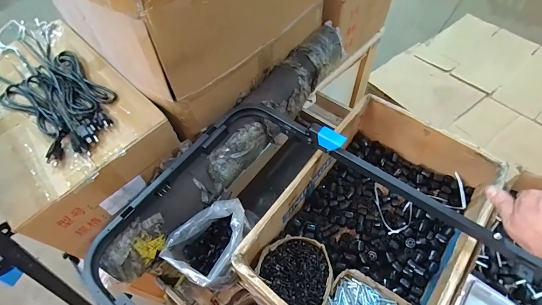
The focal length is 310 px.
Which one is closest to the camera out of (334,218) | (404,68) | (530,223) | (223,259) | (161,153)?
(530,223)

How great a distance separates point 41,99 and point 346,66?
94.3 cm

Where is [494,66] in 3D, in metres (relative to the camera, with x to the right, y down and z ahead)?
(1.344, -0.514, 1.834)

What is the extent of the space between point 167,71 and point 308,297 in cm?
53.1

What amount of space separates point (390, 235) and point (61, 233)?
71.7 cm

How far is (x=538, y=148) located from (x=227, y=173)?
1.67 metres

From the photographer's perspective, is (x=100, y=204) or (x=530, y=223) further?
(x=100, y=204)

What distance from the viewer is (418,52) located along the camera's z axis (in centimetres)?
192.8

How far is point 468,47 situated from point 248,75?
1.80 metres

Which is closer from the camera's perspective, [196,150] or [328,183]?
[196,150]

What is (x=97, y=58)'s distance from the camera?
0.77 meters

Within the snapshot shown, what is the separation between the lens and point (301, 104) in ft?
2.63

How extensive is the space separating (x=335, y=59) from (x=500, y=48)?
1653mm

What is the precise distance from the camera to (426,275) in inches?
25.81

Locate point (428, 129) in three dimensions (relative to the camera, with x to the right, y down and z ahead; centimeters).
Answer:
(37.5, -5.4, 72.5)

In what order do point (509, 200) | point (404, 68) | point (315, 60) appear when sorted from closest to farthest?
1. point (509, 200)
2. point (315, 60)
3. point (404, 68)

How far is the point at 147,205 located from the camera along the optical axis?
613 millimetres

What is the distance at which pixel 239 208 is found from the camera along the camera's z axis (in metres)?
0.65

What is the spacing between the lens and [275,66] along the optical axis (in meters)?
0.85

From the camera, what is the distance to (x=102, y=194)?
25.23 inches

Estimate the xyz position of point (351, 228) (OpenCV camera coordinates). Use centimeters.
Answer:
(20.1, 18.9, 75.8)

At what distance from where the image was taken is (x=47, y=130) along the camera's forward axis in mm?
646

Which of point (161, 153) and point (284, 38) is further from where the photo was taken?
point (284, 38)
